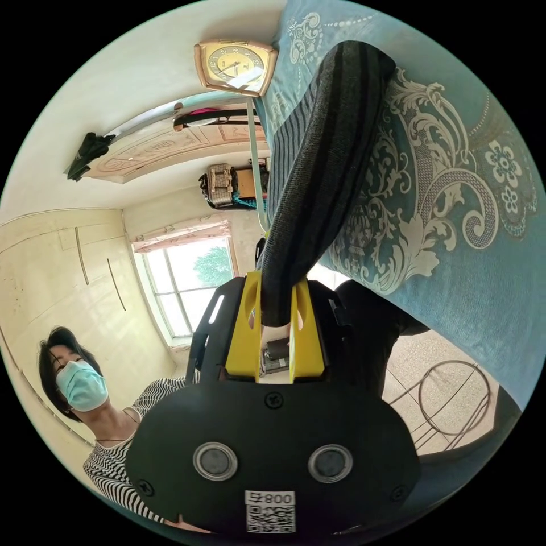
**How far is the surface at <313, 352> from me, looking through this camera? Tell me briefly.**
From the lens, the surface at <313, 352> is about 6.6 centimetres away.

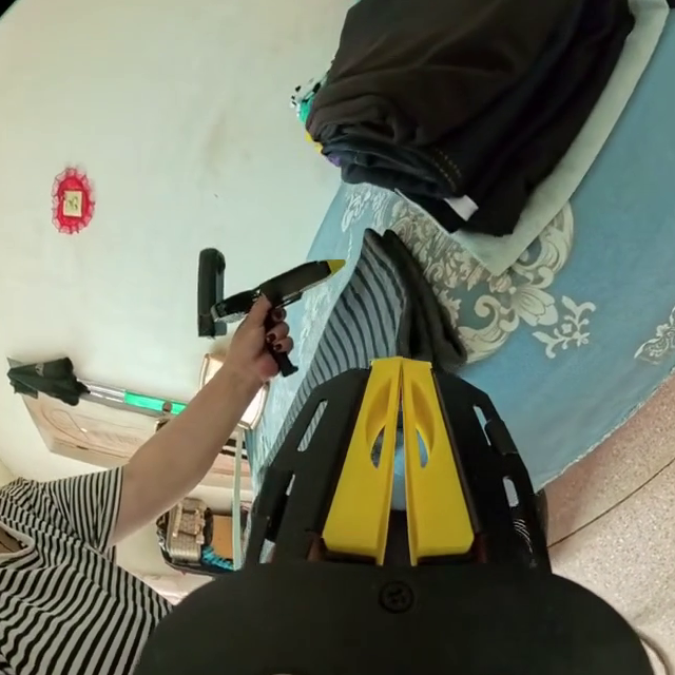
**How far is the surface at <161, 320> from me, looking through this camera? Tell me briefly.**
From the lens, the surface at <161, 320> is about 146.2 centimetres away.

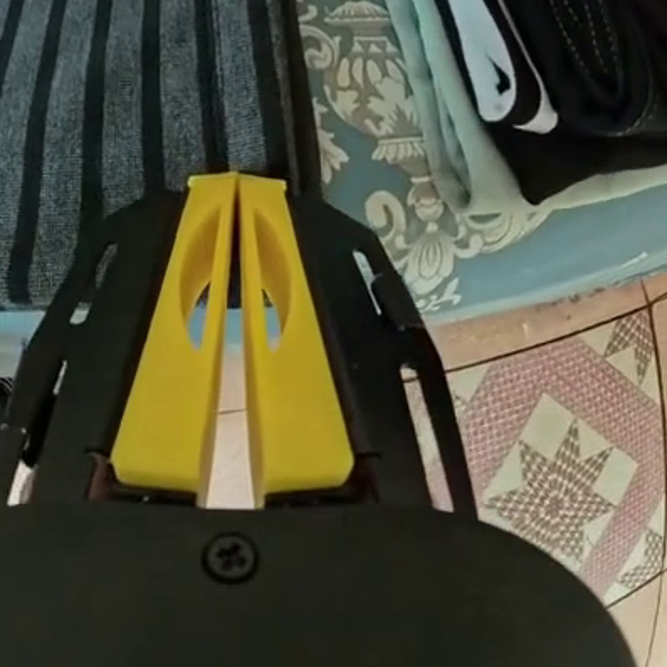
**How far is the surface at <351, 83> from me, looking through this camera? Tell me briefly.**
From the lens, the surface at <351, 83> is about 26.9 centimetres away.

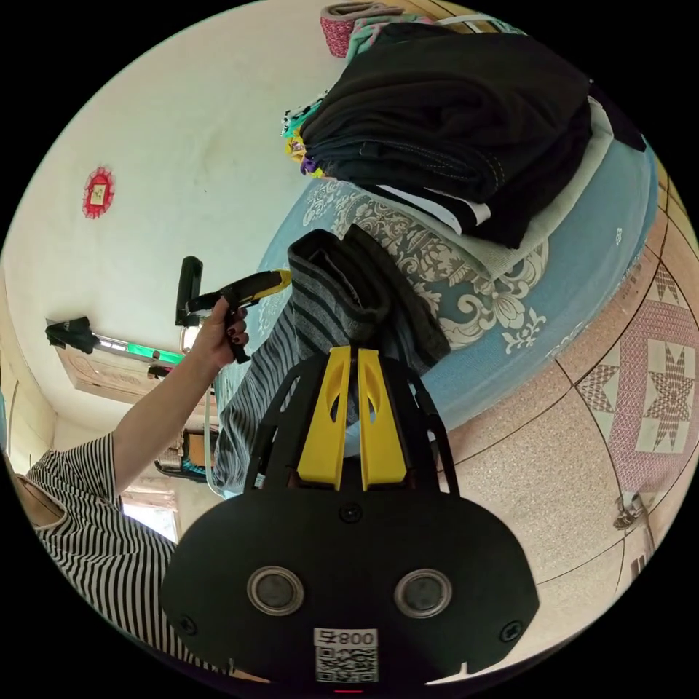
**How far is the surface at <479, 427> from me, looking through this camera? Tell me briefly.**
From the lens, the surface at <479, 427> is about 70.6 centimetres away.

